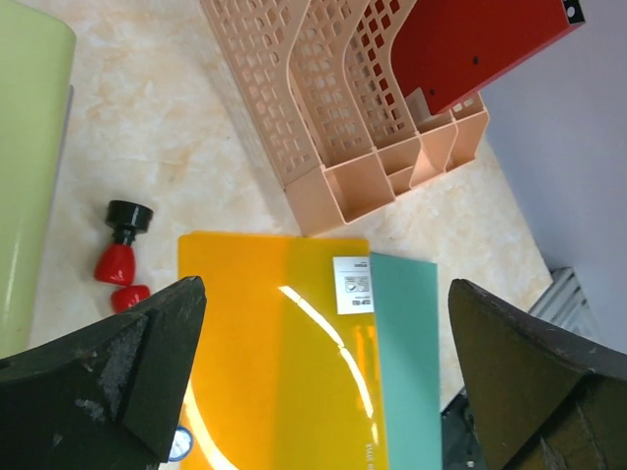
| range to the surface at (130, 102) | 45.2 cm |
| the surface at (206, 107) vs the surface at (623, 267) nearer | the surface at (206, 107) |
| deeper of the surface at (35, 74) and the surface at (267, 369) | the surface at (267, 369) |
